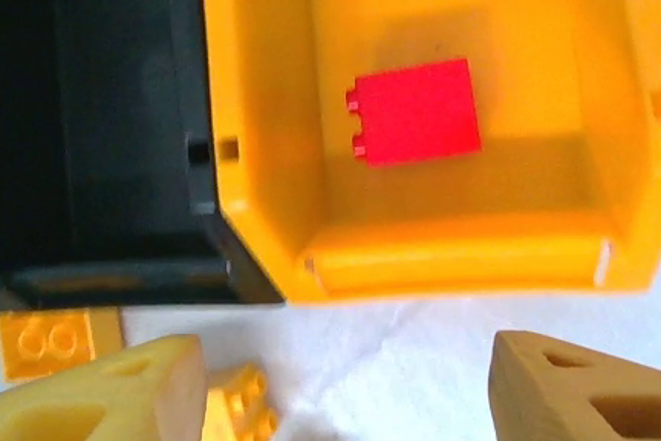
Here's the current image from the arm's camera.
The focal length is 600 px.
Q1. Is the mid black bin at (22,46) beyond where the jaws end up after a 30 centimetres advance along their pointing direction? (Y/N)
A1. N

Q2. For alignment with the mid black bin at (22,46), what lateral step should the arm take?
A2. About 13.4 centimetres to the left, I think.

